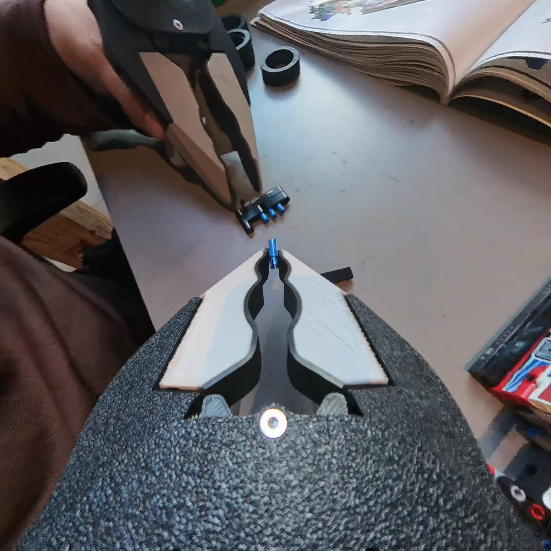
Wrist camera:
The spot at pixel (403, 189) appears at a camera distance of 7.4 inches.
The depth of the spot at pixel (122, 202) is 9.3 inches.
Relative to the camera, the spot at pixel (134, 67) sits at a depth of 5.5 inches.
